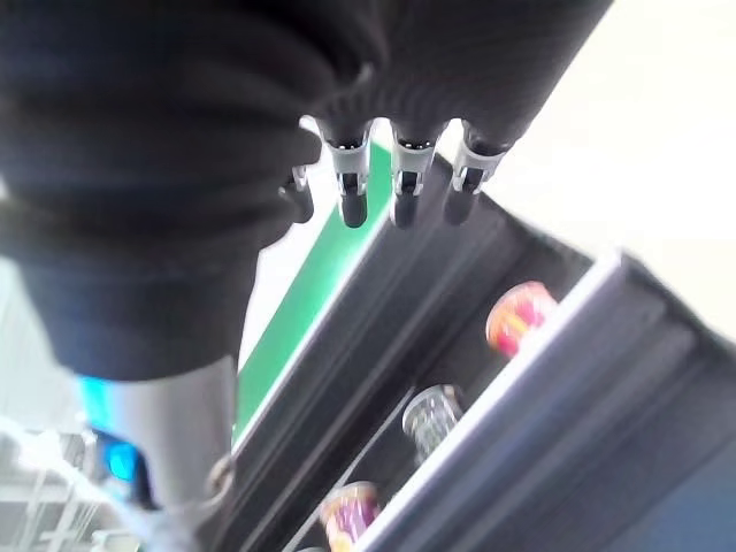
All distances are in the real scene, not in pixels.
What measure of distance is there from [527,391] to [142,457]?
0.228m

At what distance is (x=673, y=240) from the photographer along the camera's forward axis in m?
0.287

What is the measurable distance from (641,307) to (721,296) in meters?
0.097

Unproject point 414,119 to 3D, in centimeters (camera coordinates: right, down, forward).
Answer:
(1.4, -4.4, 9.0)

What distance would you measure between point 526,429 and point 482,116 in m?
0.228

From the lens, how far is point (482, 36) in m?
0.063

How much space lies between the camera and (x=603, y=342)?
225 millimetres

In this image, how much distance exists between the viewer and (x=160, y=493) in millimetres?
69

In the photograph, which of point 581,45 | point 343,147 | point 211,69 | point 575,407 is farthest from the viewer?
point 575,407

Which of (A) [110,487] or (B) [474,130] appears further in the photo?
(B) [474,130]

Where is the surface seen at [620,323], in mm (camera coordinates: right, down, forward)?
(168, 22, 222)

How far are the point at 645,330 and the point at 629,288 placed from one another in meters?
0.039

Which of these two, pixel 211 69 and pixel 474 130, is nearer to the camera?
pixel 211 69

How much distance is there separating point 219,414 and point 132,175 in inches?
1.86

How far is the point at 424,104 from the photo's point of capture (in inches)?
3.24

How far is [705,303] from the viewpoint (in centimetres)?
25.7

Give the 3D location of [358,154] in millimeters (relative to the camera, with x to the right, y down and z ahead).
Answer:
(0, -52, 135)

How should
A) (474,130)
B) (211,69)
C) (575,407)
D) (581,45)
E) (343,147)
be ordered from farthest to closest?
1. (575,407)
2. (343,147)
3. (474,130)
4. (581,45)
5. (211,69)

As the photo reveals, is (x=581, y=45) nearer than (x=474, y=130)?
Yes

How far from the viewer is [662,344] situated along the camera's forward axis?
0.234 m

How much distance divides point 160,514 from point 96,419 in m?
0.024

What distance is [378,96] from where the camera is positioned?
8.0cm

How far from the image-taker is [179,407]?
64mm
